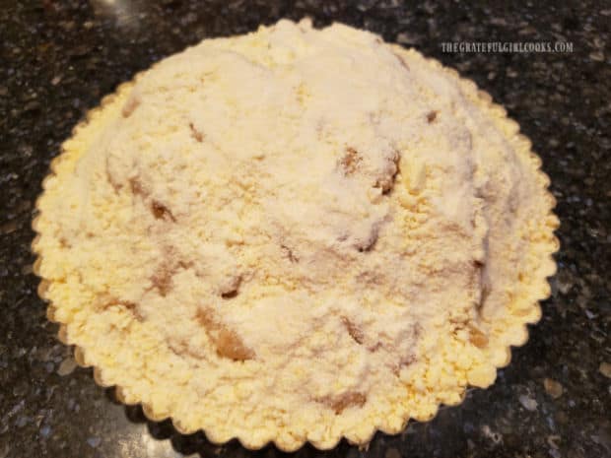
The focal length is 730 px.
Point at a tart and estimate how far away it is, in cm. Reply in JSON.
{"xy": [297, 236], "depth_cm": 34.7}
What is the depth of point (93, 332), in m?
0.364
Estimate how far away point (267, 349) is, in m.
0.342
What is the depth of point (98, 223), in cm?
38.3
